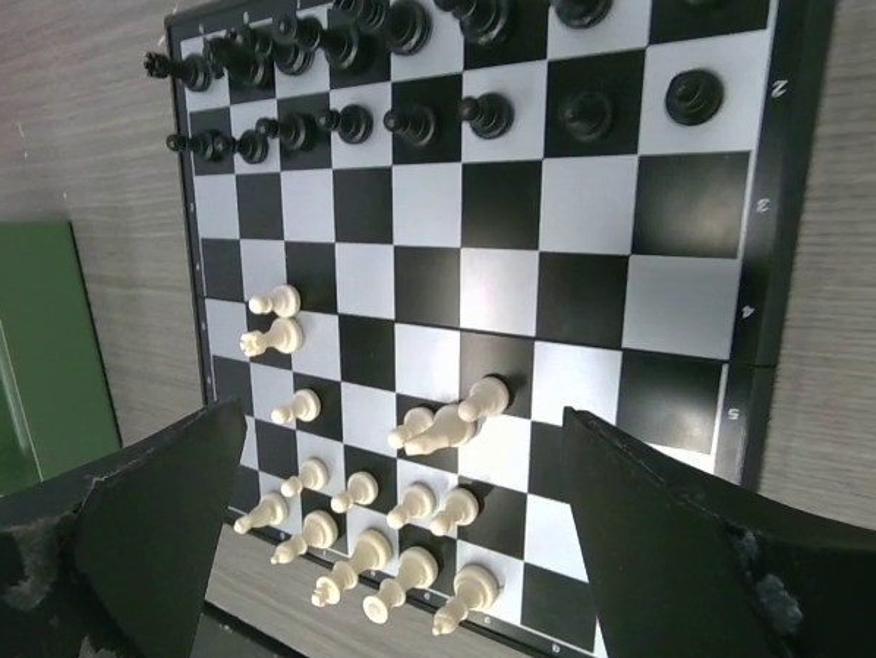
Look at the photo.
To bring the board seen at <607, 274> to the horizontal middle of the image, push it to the left.
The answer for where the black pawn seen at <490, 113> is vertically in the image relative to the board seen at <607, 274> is up.
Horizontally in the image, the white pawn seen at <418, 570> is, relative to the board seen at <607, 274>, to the left.
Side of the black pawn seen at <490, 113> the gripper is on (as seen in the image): left
